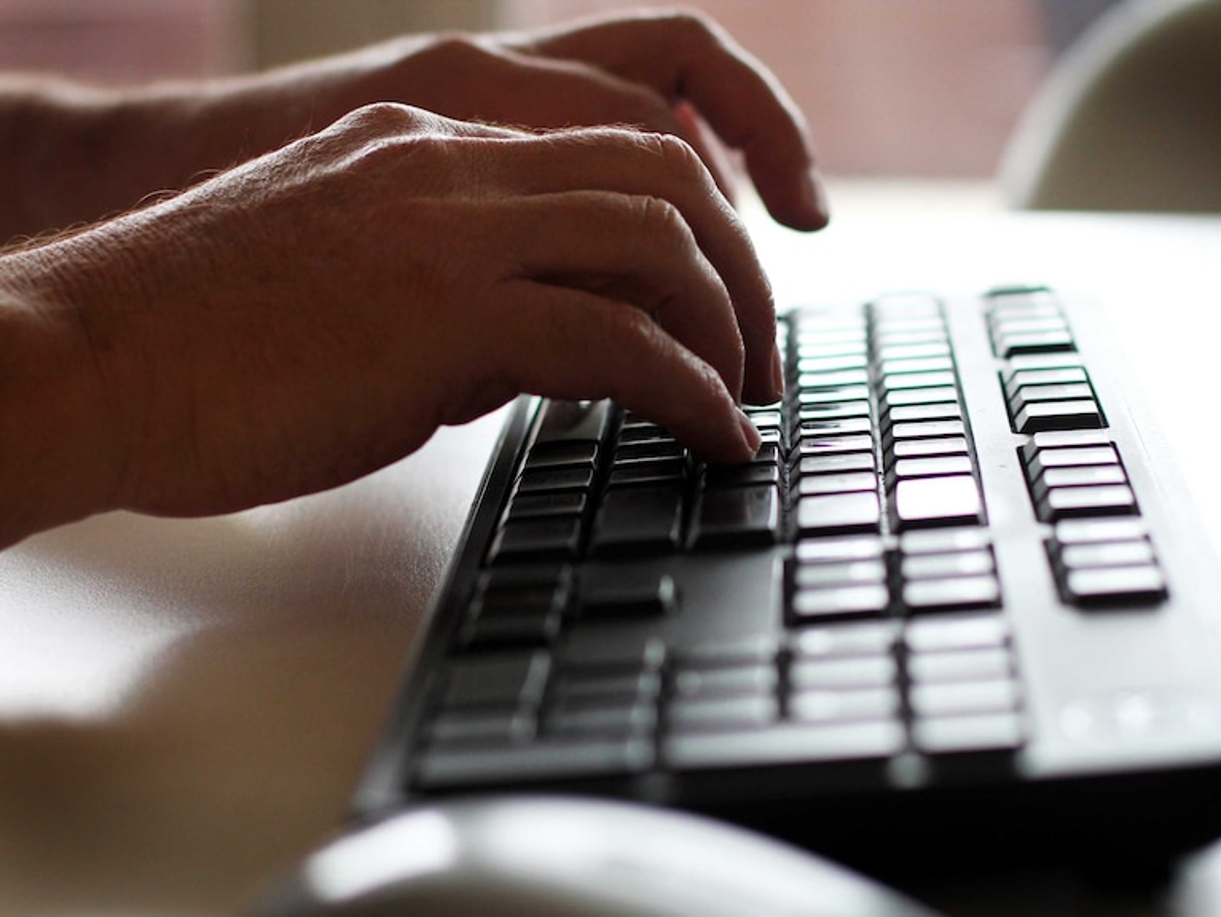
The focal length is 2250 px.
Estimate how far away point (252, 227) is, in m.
0.488
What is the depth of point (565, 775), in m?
0.359
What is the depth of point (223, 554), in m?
0.513
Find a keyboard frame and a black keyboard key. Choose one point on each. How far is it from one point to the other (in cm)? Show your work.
Keyboard frame: at (1049, 653), depth ≈ 37.8 cm
Black keyboard key: at (785, 743), depth ≈ 35.9 cm
Offset across the image ≈ 4.7 cm
Depth offset = 37.8 - 35.9 = 1.9 cm
Total distance = sqrt(offset across the image^2 + depth offset^2) = sqrt(4.7^2 + 1.9^2) = 5.1 cm
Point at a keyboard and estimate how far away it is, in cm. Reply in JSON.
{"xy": [855, 606], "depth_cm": 39.5}
